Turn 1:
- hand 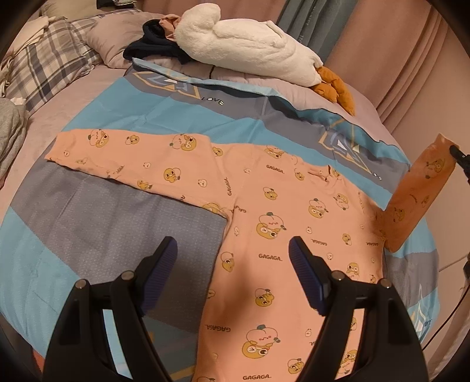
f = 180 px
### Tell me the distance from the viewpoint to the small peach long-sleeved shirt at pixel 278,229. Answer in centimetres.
The depth of the small peach long-sleeved shirt at pixel 278,229 is 25.6 centimeters.

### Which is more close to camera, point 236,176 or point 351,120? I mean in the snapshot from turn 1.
The nearer to the camera, of point 236,176 and point 351,120, is point 236,176.

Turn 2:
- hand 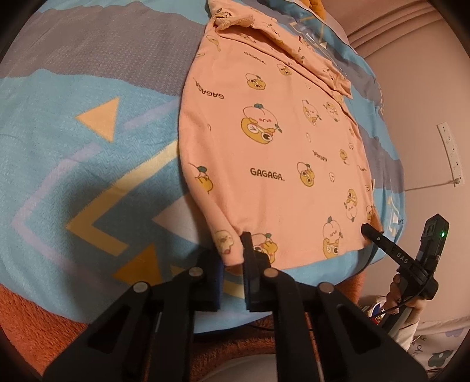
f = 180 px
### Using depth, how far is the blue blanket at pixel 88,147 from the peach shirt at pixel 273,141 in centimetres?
The straight-line distance between the blue blanket at pixel 88,147 and the peach shirt at pixel 273,141 is 14.8 centimeters.

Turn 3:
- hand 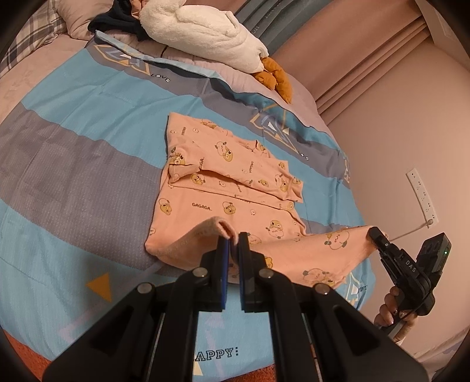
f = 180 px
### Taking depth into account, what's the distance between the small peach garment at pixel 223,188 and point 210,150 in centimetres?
Straight-line distance, the small peach garment at pixel 223,188 to point 210,150: 8.7 centimeters.

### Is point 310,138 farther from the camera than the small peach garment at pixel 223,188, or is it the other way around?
Measured from the camera, the farther of point 310,138 and the small peach garment at pixel 223,188 is point 310,138.

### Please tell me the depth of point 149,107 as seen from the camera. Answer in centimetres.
In this image, the depth of point 149,107 is roughly 31.6 centimeters.

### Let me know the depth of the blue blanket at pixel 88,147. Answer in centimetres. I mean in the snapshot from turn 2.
The blue blanket at pixel 88,147 is at a depth of 8.2 centimeters.

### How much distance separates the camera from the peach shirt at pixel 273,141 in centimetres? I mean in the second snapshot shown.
In camera coordinates, the peach shirt at pixel 273,141 has a depth of 15.7 centimeters.

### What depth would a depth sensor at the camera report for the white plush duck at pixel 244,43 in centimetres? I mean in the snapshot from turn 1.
The camera depth at the white plush duck at pixel 244,43 is 36.6 centimeters.

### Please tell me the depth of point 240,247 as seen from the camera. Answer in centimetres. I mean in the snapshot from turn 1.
The distance between the lens and point 240,247 is 22.3 centimeters.

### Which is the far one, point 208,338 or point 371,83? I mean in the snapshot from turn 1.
Looking at point 208,338 and point 371,83, the one further back is point 371,83.

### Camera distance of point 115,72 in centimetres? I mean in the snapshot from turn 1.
Point 115,72 appears at a camera distance of 42.1 centimeters.

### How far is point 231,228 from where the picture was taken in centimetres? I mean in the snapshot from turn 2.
From the lens, point 231,228 is about 10.3 centimeters away.

